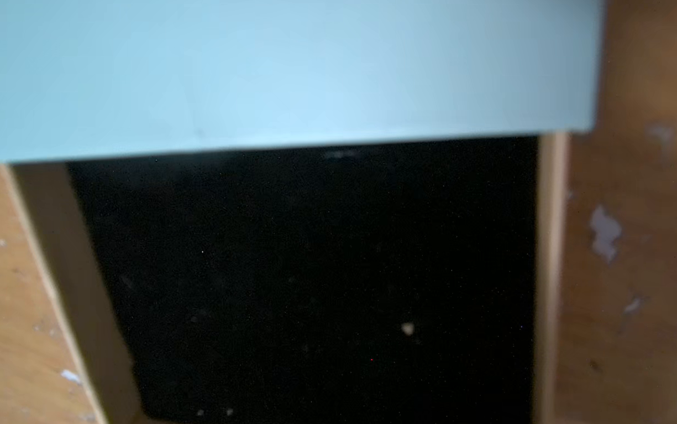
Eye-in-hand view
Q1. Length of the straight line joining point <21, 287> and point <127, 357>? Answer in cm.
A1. I get 7.1 centimetres.

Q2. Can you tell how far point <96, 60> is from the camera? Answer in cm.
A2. Maybe 5.5 centimetres.

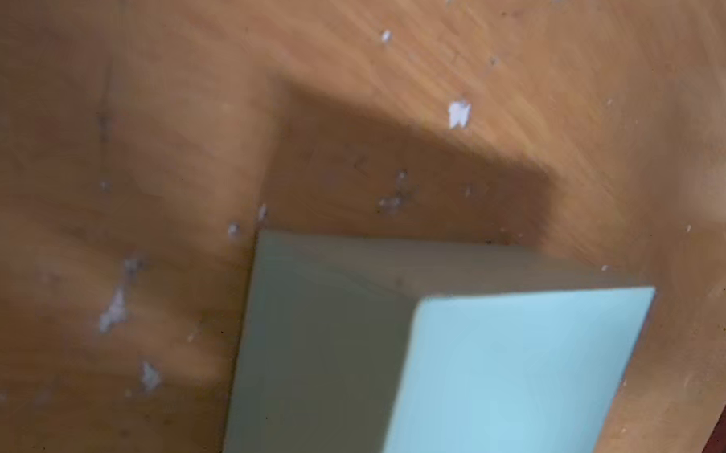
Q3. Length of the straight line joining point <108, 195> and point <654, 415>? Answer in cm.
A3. I get 39.0 centimetres.

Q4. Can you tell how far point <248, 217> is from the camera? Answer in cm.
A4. Maybe 9.1 centimetres.

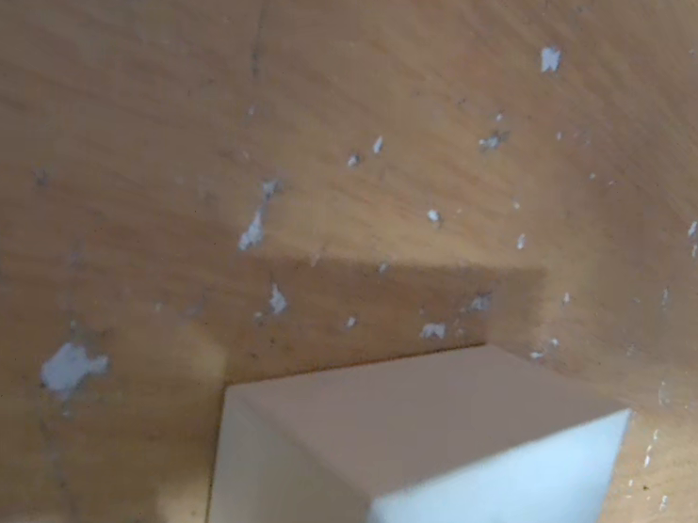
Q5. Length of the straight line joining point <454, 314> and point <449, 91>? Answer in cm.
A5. I get 4.8 centimetres.

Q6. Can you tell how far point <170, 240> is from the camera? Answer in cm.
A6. Maybe 9.2 centimetres.

